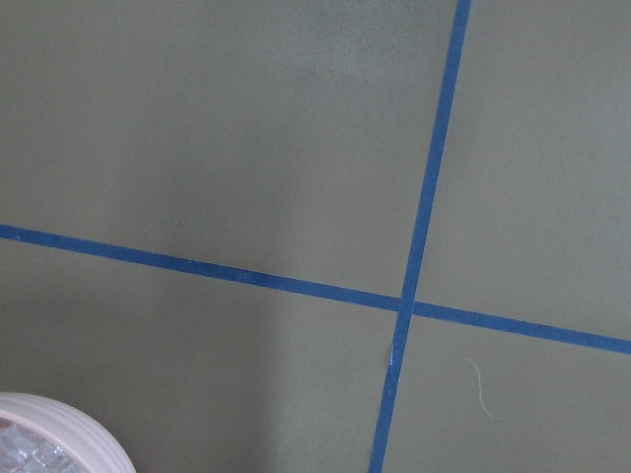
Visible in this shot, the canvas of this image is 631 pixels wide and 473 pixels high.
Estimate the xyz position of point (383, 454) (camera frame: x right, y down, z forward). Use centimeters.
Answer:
(4.9, 16.3, 33.7)

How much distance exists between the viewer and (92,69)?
13.25 inches

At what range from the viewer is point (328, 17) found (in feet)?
1.113

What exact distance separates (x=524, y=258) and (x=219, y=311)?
23.0 centimetres

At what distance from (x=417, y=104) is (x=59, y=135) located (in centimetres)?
26.6

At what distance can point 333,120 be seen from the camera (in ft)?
1.112

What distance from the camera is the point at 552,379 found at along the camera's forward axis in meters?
0.340

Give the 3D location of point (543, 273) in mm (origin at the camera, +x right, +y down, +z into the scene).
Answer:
(170, 29, 341)

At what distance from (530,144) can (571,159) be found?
1.28 inches

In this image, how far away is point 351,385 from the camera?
1.107ft

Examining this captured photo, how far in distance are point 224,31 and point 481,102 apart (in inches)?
7.83

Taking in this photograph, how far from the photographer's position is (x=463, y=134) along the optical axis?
1.117 ft

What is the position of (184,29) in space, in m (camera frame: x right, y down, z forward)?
(-0.098, -0.153, 0.338)

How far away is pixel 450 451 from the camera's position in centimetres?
33.8

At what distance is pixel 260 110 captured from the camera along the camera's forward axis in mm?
338

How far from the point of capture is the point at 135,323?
1.100 feet

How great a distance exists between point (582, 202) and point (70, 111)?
0.387 meters

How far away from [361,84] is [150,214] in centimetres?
18.4
